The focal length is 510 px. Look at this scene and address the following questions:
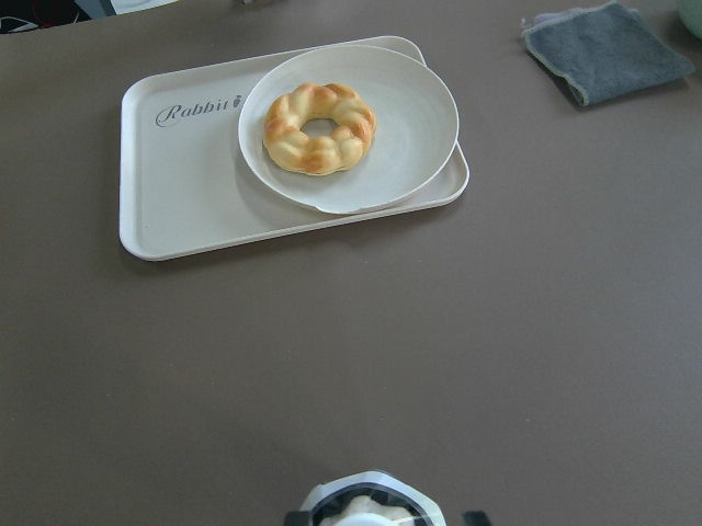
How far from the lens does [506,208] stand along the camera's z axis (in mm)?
442

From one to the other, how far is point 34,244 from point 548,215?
447 millimetres

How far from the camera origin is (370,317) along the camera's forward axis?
39.9 cm

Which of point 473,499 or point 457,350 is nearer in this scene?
point 473,499

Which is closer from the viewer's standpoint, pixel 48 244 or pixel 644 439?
pixel 644 439

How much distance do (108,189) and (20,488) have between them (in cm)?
25.6

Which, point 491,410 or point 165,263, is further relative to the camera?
point 165,263

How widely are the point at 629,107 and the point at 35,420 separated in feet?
1.90

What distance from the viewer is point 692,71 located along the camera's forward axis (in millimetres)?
499

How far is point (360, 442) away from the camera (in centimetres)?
35.5

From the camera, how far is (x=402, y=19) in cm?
56.9

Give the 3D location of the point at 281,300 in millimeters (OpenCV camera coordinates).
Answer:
(-56, 28, 409)

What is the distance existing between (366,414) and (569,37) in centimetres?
44.0

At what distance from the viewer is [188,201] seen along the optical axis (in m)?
0.46

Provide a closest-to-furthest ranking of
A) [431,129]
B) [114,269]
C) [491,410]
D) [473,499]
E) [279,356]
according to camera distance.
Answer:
[473,499] < [491,410] < [279,356] < [114,269] < [431,129]

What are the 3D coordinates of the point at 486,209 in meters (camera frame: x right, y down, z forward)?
(0.117, -0.049, 0.442)

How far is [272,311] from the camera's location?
405 millimetres

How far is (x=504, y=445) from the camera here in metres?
0.35

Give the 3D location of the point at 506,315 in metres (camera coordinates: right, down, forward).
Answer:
(0.120, 0.038, 0.395)

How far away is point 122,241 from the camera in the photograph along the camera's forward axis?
42.6 centimetres

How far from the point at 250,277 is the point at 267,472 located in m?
0.15

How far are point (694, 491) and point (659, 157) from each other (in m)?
0.28

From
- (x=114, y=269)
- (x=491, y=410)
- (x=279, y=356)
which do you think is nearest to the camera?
(x=491, y=410)
